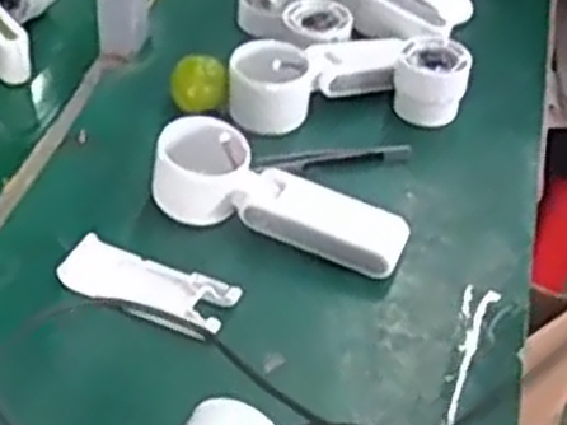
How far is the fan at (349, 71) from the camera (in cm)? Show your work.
Opposite edges: (229, 88), (469, 83)
Actual size ≈ 17.9 cm
Size in pixels = √((469 − 229)² + (88 − 83)²) = 240 px
Focal length ≈ 1020 px
Distance from the camera = focal length × actual size ÷ size in pixels = 1020 × 17.9 ÷ 240 = 76.1 cm
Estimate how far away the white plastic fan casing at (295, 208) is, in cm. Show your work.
Opposite edges: (154, 158), (410, 233)
Actual size ≈ 17.0 cm
Size in pixels = √((410 − 154)² + (233 − 158)²) = 267 px
Distance from the camera = focal length × actual size ÷ size in pixels = 1020 × 17.0 ÷ 267 = 64.9 cm
